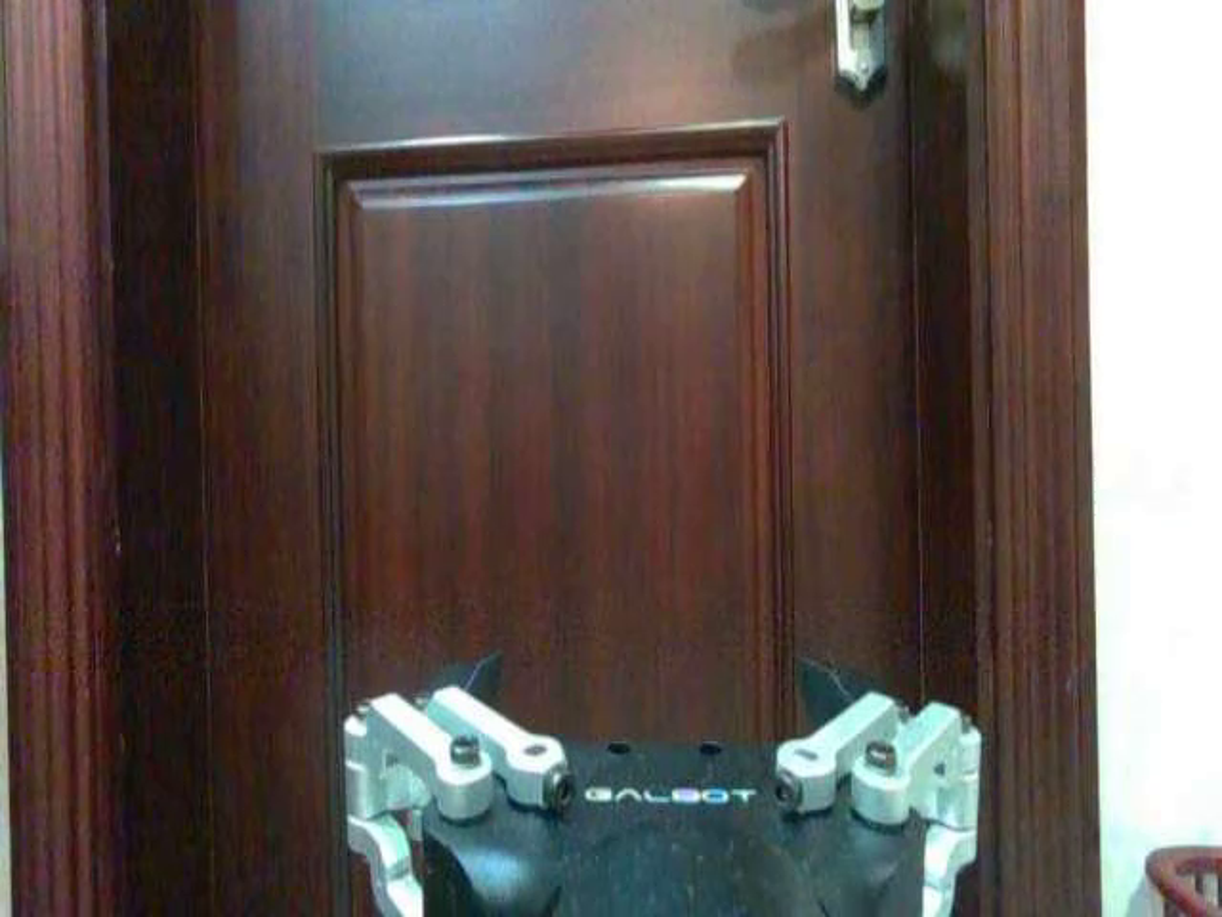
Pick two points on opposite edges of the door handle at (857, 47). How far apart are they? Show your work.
Physical span ≈ 4.4 cm
Edge pixels: (837, 47), (884, 47)
Span in the image = 884 - 837 = 47 px
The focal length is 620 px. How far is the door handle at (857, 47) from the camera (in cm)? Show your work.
Depth = focal length × physical span / span in the image = 620 × 4.4 / 47 = 58.0 cm
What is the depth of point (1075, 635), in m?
0.451
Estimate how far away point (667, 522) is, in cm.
58.8
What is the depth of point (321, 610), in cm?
59.6
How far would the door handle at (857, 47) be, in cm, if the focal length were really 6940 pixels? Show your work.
Depth = focal length × physical span / span in the image = 6940 × 4.4 / 47 = 649.7 cm
